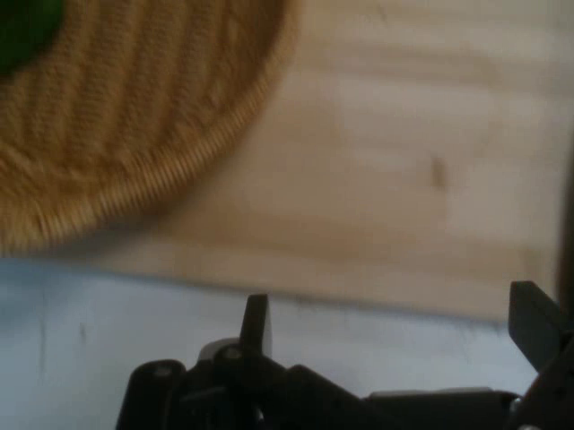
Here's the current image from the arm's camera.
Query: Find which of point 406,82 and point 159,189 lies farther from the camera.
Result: point 406,82
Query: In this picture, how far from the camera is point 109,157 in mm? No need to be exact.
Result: approx. 333 mm
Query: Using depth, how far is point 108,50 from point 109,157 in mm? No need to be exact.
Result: approx. 73 mm
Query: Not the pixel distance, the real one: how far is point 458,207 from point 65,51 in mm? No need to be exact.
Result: approx. 264 mm
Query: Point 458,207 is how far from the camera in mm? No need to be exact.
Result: approx. 323 mm
